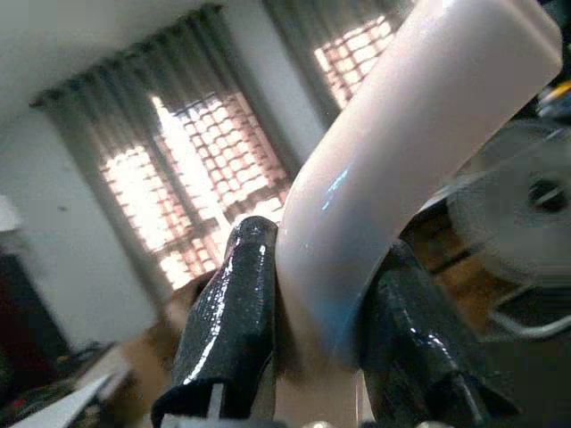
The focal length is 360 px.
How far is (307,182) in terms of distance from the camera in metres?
0.067

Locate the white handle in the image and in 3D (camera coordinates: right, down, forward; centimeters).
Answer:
(393, 169), at (1.9, -0.7, 6.3)

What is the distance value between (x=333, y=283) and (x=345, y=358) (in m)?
0.017

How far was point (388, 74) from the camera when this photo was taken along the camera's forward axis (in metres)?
0.061

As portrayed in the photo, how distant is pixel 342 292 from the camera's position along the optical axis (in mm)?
66

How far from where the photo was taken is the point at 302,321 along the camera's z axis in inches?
2.71

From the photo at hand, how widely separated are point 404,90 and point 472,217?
0.929m

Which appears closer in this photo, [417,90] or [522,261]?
[417,90]

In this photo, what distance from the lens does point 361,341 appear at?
70 mm

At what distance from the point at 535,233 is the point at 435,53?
1.013 metres

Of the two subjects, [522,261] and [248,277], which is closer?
[248,277]

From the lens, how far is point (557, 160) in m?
0.874

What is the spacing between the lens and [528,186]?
0.884m

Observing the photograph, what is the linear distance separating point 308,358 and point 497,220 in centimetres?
95.9

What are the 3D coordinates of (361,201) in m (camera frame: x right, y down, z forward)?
(0.013, -0.002, 0.061)

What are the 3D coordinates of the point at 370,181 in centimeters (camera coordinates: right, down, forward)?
(1.4, -0.5, 6.2)

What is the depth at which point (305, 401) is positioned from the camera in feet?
0.245
